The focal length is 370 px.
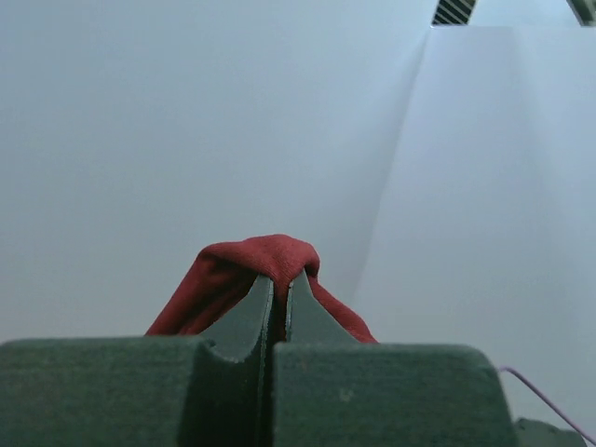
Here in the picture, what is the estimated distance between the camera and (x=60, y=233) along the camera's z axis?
526 millimetres

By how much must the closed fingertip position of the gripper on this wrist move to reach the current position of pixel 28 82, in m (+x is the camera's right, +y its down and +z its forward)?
(-0.321, -0.194, 0.285)

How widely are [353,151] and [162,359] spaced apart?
2.742 ft

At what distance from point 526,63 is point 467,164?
243 mm

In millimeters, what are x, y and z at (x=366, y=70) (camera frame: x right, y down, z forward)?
(139, -332, 765)

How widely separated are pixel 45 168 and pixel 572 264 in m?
0.92

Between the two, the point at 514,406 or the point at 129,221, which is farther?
the point at 514,406

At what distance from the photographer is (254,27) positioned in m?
0.58

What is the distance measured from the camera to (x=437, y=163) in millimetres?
907

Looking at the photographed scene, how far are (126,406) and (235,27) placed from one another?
0.63m

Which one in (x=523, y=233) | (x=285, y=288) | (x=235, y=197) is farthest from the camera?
(x=523, y=233)

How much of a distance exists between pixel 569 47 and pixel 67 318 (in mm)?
1082

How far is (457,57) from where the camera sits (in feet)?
2.87

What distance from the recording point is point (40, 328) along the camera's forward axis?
0.56 m

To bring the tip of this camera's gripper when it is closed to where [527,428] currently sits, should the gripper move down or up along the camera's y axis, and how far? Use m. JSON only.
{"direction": "down", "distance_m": 0.192}

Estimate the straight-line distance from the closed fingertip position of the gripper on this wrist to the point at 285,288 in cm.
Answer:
3.1

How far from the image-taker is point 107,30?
46.0cm

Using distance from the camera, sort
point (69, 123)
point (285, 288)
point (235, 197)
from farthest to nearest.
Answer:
point (235, 197) → point (69, 123) → point (285, 288)

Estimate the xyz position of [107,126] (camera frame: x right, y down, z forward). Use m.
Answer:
(-0.270, -0.142, 0.506)

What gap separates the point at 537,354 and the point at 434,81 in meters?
0.67

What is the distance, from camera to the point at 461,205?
0.86 m

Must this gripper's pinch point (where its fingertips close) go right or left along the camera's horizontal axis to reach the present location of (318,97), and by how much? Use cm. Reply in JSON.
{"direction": "right", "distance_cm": 4.3}

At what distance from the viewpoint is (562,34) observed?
0.76 m

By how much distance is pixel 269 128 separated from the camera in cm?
67.2

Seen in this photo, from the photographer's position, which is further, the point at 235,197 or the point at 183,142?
the point at 235,197

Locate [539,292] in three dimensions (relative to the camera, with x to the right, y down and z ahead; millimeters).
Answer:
(496, 135, 748)

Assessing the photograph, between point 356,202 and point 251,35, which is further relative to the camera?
point 356,202
